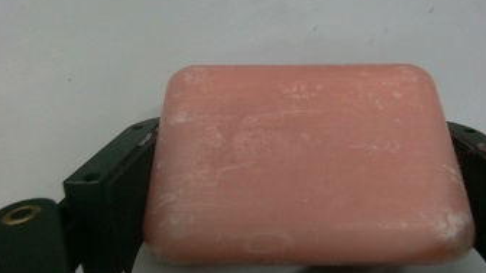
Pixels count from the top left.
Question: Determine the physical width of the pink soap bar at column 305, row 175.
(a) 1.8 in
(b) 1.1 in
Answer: a

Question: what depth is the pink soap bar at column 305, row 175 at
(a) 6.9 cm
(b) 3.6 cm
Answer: a

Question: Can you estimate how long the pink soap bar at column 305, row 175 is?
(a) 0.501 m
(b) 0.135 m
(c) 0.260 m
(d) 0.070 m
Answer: d

